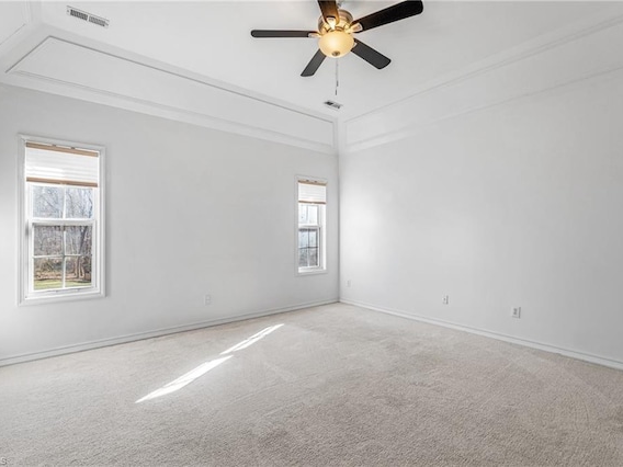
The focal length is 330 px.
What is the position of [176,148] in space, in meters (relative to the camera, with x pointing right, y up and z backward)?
(-1.70, 1.07, -4.19)

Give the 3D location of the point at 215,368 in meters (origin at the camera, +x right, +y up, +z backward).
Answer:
(-0.89, -1.25, -3.09)

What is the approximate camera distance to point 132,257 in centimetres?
386

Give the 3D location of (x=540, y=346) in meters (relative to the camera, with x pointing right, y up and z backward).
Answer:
(2.46, -1.22, -3.61)

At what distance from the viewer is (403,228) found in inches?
197

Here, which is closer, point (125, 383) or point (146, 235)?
point (125, 383)

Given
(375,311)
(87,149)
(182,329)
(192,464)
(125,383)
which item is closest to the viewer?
(192,464)

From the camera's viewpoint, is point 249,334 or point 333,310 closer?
point 249,334

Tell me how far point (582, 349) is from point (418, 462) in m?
2.59

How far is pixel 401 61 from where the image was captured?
148 inches

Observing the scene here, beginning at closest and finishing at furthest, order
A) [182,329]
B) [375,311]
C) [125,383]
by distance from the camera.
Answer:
[125,383] → [182,329] → [375,311]

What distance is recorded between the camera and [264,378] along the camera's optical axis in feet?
9.49

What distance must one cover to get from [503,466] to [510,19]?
3.47 m

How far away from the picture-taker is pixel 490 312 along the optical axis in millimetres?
4031

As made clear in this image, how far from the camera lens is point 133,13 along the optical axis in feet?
9.54

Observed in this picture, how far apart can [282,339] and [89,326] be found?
2090 millimetres

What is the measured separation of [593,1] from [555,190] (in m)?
1.66

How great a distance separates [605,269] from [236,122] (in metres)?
4.54

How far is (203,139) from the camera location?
4436 mm

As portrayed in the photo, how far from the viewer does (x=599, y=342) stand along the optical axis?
3234mm

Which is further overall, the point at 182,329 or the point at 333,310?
the point at 333,310

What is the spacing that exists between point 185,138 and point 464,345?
416 centimetres

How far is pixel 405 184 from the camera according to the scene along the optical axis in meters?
4.98
